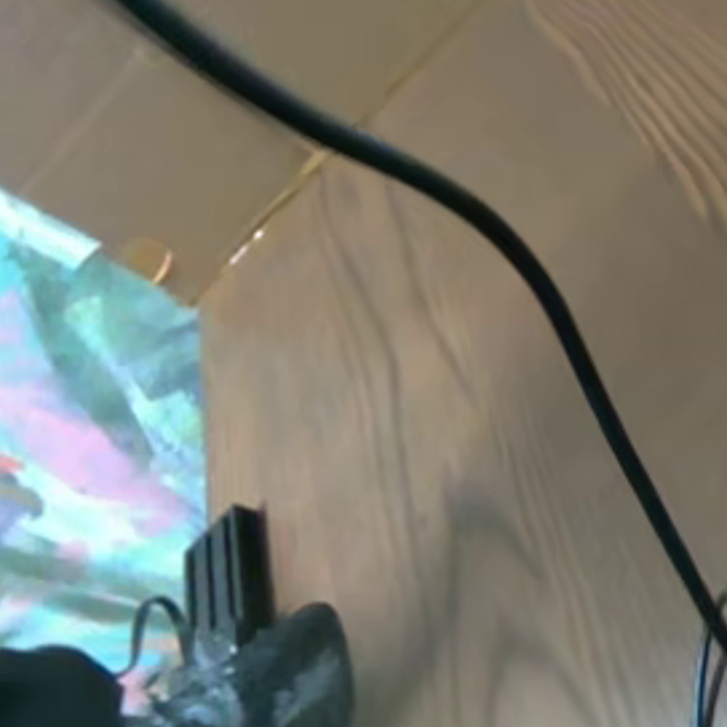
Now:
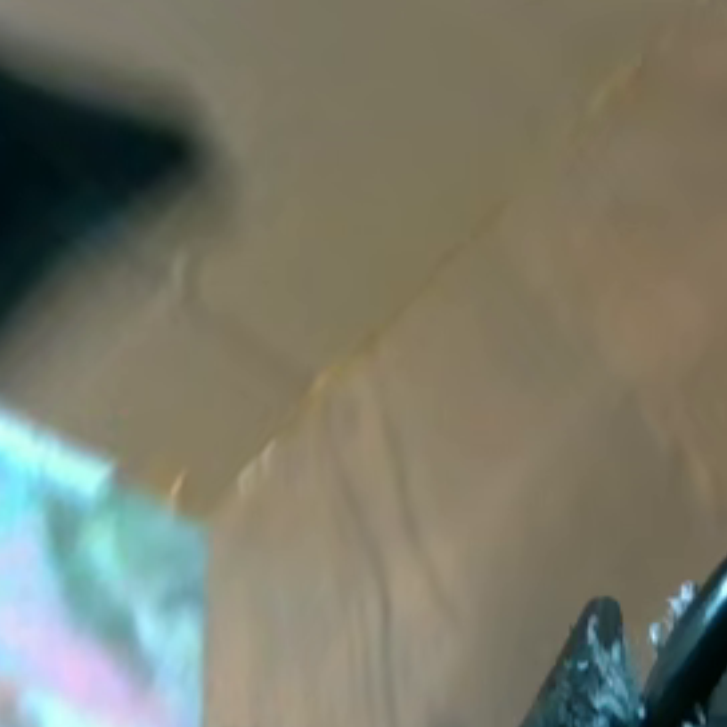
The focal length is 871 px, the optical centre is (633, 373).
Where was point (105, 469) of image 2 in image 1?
[89, 244]
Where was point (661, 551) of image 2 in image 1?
[695, 319]
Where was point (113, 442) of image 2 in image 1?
[95, 214]
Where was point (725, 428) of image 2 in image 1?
out of view
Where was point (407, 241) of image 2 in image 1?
[407, 4]
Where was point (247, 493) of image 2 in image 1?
[240, 273]
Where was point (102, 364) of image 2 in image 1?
[78, 127]
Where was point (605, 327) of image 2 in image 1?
[632, 93]
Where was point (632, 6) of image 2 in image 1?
out of view
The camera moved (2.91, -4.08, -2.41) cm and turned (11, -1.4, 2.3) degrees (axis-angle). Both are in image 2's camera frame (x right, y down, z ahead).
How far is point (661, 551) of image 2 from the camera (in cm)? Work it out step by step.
Match in image 1: (695, 319)
Lens distortion: small
With the camera's turn undone = (695, 319) rotated by (-11, 1.4, -2.3) degrees = (718, 484)
Disparity in y = 484 - 551 = -67 px
Pixels from centre = 484 - 373 = 111 px
Depth = (focal length * move down - pixels from centre * move ahead) / disparity = (871 * (-4.08) - 111 * (-2.41)) / (-67) = (-3553.68 - (-267.51)) / (-67) = -3286.17 / (-67) = 49.0 cm
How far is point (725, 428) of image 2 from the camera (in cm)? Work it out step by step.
Match in image 1: out of view, so can't triangulate
Depth by eye: about 50.2 cm
